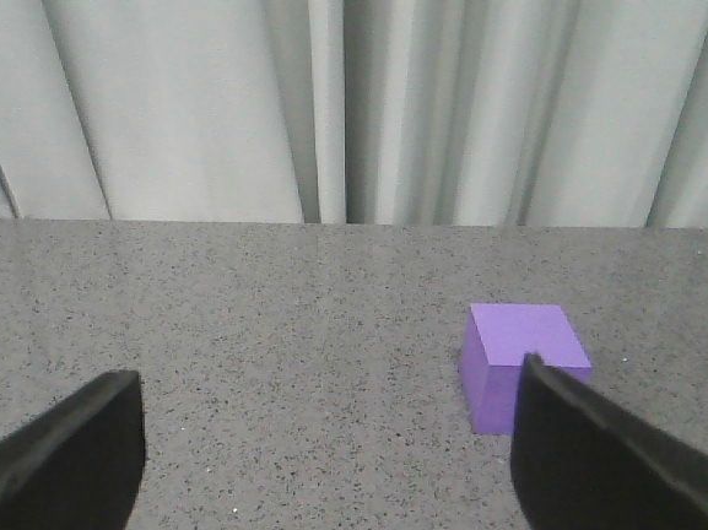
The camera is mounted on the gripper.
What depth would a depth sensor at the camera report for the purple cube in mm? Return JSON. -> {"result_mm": 376}
